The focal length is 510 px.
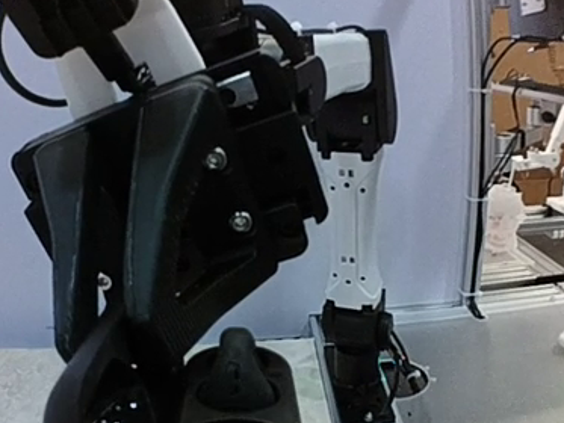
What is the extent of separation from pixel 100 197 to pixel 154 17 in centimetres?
6.6

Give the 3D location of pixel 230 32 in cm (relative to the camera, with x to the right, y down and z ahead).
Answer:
(-2.3, -8.4, 23.1)

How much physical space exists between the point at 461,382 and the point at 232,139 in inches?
25.56

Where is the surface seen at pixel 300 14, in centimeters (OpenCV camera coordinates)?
(3.1, -30.3, 75.5)

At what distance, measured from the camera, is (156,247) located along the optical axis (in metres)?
0.108

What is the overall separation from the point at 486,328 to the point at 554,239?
1.935 feet

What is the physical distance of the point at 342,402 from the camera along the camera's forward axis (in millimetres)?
643

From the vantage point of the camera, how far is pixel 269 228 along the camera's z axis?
166 mm

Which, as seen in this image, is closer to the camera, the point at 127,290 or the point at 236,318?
the point at 127,290

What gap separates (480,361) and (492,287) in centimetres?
27.4

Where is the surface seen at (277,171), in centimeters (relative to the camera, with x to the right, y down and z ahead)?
(-0.1, -1.3, 17.1)

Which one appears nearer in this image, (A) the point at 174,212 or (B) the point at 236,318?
(A) the point at 174,212

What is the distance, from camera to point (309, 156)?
171 millimetres

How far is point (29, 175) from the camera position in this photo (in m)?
0.153

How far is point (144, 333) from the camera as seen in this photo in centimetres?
9.6

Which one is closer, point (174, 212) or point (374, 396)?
point (174, 212)

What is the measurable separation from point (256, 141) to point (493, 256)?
1068mm

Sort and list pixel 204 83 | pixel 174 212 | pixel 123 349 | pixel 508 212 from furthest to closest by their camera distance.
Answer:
pixel 508 212, pixel 204 83, pixel 174 212, pixel 123 349

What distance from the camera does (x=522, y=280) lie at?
3.202 feet

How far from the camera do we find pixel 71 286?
10.4cm

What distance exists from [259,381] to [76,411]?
0.118 ft

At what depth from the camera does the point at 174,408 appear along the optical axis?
0.289 feet

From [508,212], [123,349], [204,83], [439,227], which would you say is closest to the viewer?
[123,349]
